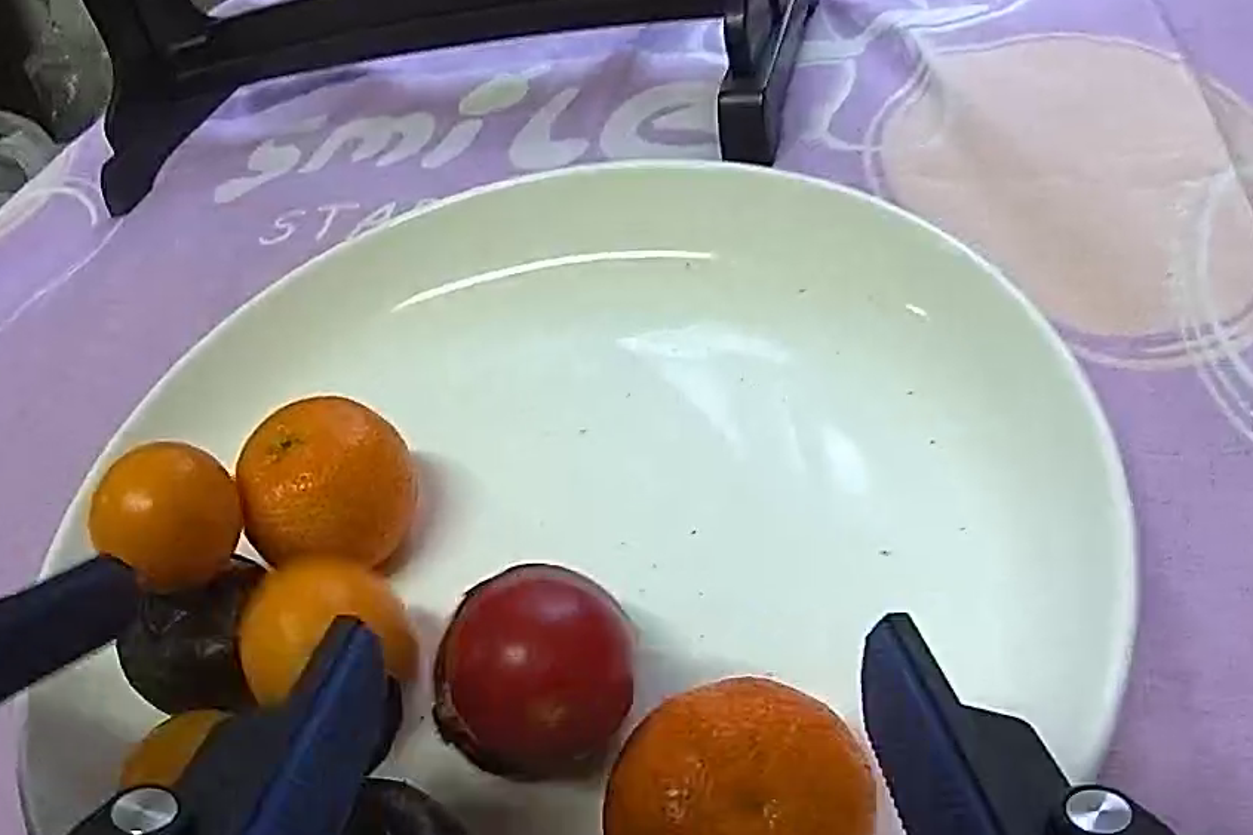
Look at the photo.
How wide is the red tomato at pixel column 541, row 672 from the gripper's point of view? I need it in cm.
3.8 centimeters
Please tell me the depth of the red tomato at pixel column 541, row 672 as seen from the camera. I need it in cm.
15.7 centimeters
